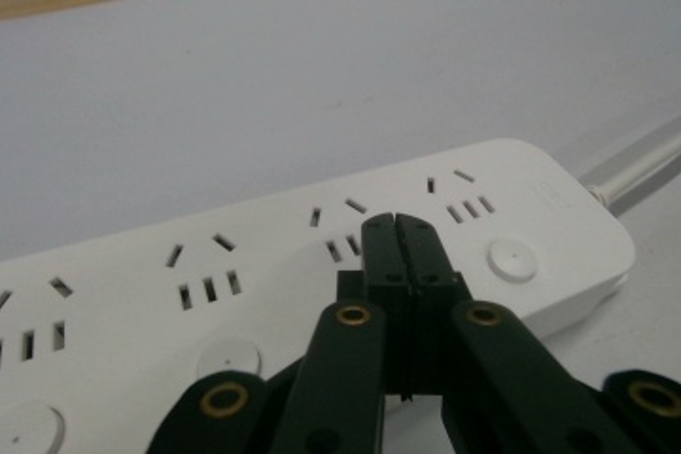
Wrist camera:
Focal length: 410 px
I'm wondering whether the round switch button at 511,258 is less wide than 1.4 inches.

Yes

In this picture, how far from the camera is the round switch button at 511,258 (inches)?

4.8

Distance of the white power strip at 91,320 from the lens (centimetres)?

10.1

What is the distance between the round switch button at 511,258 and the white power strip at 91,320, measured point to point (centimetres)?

11.5

